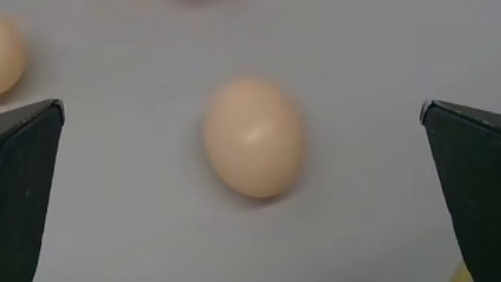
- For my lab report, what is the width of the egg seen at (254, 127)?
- 1.5 in.
